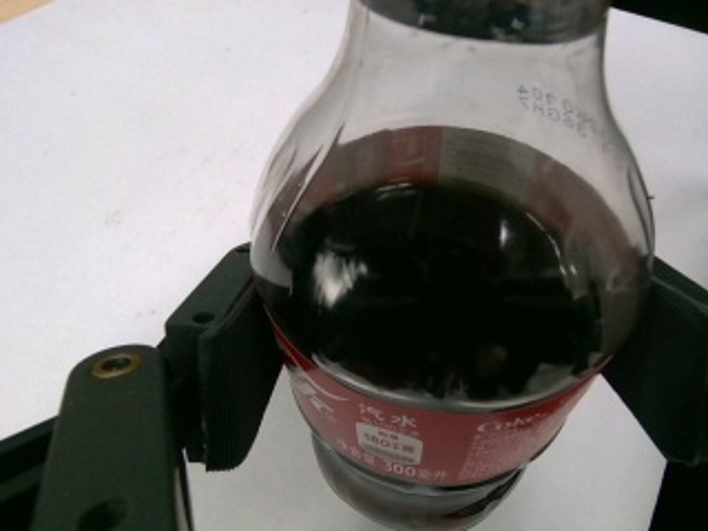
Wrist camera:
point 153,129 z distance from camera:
0.303 metres.
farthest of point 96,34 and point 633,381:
Point 96,34.
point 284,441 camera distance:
0.192 metres.
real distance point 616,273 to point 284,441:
0.154 metres.
